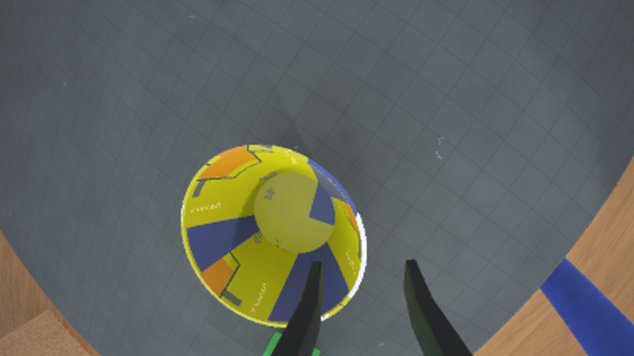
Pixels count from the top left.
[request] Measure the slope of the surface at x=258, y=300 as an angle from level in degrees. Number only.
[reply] 69
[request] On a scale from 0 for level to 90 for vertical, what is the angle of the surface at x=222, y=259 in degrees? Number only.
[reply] 68
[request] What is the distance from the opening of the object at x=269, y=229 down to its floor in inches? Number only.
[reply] 2.3
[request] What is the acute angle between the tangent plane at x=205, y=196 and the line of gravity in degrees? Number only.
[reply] 21
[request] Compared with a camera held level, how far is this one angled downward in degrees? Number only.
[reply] 73
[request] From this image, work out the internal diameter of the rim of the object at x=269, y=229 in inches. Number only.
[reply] 4.3
